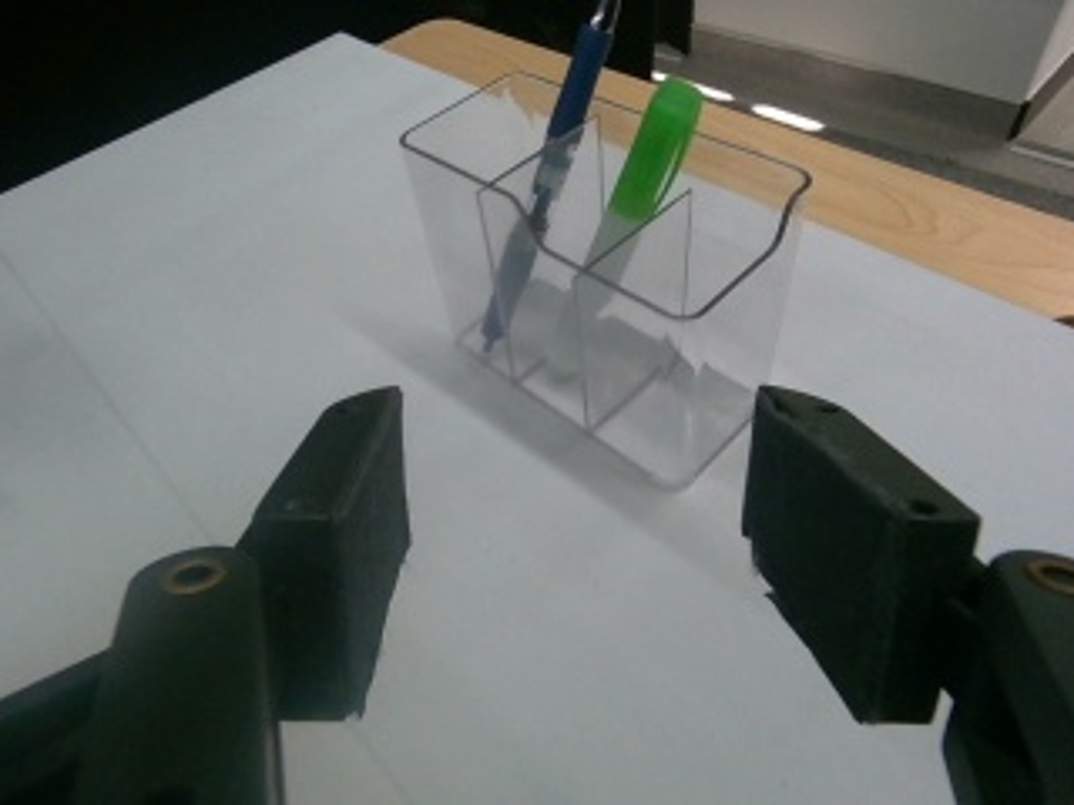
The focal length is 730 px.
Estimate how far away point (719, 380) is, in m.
0.232
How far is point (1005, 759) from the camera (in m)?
0.063
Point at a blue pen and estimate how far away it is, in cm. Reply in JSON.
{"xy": [595, 35], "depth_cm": 24.5}
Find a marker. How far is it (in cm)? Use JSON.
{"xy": [672, 109], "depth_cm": 21.2}
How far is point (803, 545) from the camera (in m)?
0.087
